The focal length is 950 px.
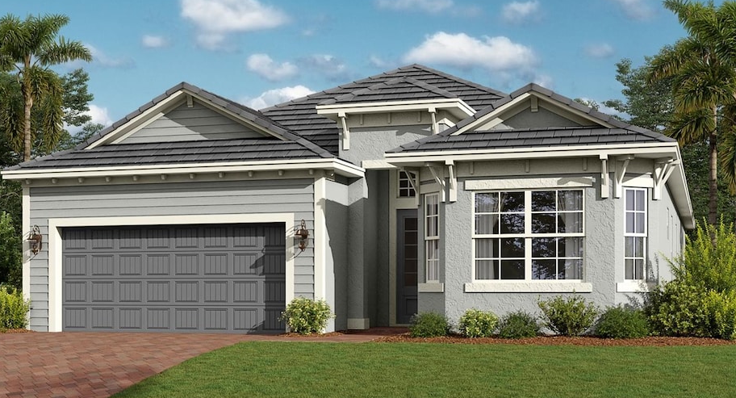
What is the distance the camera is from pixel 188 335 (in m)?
18.3

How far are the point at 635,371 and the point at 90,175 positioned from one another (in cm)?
1165

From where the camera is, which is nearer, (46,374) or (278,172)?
(46,374)

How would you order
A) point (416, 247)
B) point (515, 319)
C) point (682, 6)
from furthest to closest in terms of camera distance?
point (682, 6), point (416, 247), point (515, 319)

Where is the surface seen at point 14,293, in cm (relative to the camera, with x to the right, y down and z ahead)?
(-741, 198, 1989)

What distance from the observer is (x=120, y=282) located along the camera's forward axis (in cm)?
1946

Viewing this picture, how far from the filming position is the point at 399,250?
20742 mm

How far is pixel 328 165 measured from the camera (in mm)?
18072

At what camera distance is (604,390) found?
11.4 metres

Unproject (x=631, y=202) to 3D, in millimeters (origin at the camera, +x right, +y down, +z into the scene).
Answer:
(4705, 58, 17061)

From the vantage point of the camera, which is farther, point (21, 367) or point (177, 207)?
point (177, 207)

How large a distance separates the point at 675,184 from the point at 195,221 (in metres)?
11.4

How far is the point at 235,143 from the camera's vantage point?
19.5 m

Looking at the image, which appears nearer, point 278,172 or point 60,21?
point 278,172

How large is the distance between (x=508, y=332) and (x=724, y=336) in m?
3.73

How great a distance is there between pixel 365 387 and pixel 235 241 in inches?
309

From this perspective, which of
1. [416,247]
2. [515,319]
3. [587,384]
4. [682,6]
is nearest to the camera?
[587,384]

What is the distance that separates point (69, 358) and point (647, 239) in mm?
10100

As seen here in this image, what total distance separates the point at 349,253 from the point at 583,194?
5.27m

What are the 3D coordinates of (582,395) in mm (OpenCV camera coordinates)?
(2492, 2290, 11096)

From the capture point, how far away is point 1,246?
75.1 ft

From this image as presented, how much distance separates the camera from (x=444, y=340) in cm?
1635

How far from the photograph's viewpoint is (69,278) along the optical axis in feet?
64.8
